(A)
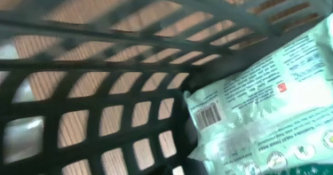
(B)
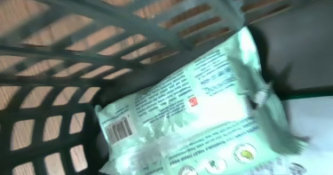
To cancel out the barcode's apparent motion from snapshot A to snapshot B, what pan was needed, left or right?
left

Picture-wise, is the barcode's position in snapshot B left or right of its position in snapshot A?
left

